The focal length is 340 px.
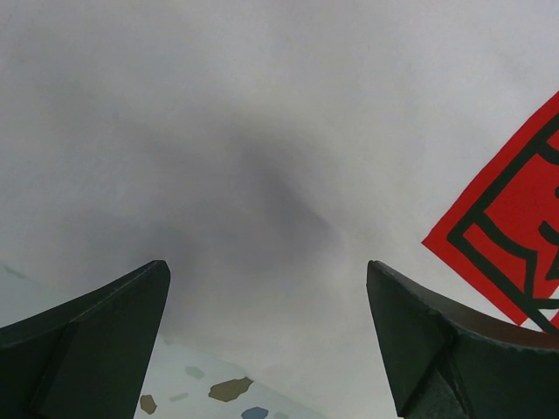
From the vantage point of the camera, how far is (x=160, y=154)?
14.7 centimetres

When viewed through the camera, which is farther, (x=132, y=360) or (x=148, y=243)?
(x=148, y=243)

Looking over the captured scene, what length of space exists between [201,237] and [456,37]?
0.491 feet

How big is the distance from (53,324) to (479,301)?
0.704 feet

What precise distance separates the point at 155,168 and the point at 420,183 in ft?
0.420

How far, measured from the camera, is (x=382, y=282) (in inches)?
4.95

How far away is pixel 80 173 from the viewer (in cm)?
14.4

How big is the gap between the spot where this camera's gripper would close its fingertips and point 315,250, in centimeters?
3.6

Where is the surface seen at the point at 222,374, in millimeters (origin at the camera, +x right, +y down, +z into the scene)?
(-35, 91, 188)

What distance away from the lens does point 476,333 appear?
2.86 inches

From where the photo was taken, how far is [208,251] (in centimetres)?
16.5

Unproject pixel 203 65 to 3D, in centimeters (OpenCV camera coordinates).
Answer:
(-3.4, -6.1, 13.9)

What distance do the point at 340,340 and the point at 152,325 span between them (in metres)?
0.110

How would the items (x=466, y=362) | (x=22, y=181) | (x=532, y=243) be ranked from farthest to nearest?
(x=532, y=243) > (x=22, y=181) > (x=466, y=362)

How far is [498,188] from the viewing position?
182 millimetres

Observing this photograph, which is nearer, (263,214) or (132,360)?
(132,360)

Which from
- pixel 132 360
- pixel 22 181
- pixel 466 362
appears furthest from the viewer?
pixel 22 181

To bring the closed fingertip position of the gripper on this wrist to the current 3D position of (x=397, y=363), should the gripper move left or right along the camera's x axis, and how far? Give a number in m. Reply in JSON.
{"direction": "right", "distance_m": 0.045}

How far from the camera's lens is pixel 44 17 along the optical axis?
0.125 meters

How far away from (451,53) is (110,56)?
0.484ft

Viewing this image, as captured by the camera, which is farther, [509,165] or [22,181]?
[509,165]

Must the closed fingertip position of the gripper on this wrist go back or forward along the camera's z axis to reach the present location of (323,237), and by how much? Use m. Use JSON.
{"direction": "forward", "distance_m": 0.025}

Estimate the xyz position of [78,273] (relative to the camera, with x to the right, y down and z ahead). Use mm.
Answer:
(-96, 29, 157)

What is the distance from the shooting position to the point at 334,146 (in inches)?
6.26

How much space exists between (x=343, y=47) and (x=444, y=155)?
7.4 cm

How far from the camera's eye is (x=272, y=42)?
141 millimetres

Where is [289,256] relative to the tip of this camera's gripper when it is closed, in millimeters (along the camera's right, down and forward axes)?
(10, -2, 25)
